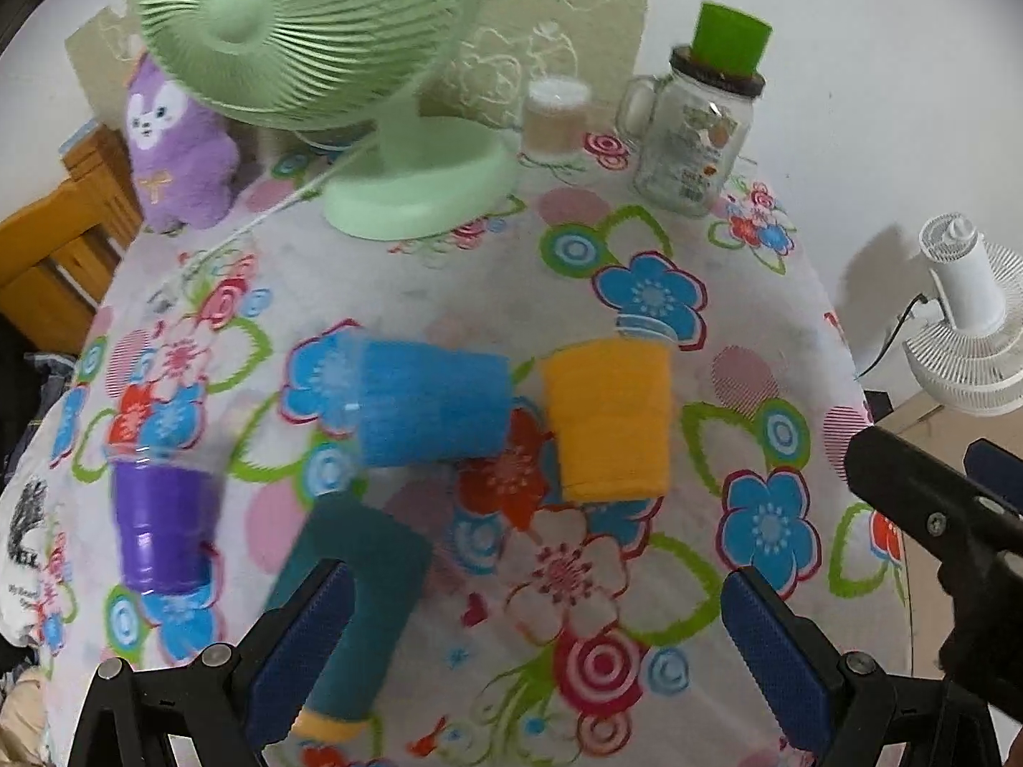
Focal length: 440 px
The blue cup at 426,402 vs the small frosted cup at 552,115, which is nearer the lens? blue cup
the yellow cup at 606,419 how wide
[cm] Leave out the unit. 6.1
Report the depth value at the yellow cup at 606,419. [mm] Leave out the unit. 197
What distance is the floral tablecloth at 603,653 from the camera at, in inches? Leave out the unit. 8.3
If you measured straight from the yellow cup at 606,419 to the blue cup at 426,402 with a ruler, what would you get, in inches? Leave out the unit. 3.2
